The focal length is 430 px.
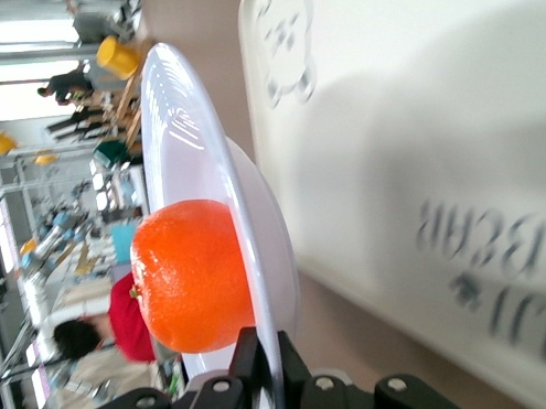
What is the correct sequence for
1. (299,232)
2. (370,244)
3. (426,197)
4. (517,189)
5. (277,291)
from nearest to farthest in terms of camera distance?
(277,291)
(517,189)
(426,197)
(370,244)
(299,232)

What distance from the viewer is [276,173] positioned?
44.2 centimetres

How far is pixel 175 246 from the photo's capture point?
19.0cm

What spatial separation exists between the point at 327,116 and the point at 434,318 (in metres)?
0.165

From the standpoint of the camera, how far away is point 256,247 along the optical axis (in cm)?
13.4

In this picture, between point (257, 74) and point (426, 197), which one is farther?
point (257, 74)

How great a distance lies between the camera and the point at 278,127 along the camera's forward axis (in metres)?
0.415

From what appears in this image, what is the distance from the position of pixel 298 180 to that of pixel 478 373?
22.5 centimetres

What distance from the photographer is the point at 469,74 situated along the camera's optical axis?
0.650 ft

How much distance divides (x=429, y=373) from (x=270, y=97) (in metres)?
0.278

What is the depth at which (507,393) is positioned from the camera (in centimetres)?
21.9

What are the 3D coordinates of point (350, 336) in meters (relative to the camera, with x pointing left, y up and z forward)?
(-0.068, -0.116, 0.374)

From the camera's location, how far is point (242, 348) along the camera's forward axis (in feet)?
0.477

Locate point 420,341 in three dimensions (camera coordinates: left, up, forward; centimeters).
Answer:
(-9.8, -9.1, 27.8)

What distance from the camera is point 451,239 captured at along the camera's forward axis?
23.2cm

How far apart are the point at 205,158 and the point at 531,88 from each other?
169mm

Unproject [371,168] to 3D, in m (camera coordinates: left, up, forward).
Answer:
(-0.067, 0.025, 0.289)

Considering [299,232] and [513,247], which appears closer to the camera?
[513,247]

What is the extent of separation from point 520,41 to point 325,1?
162 mm

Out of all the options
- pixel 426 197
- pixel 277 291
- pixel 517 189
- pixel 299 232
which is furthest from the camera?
pixel 299 232

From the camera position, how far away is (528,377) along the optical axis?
0.199 metres

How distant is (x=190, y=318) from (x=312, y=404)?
90mm

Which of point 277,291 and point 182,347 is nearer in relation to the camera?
point 277,291
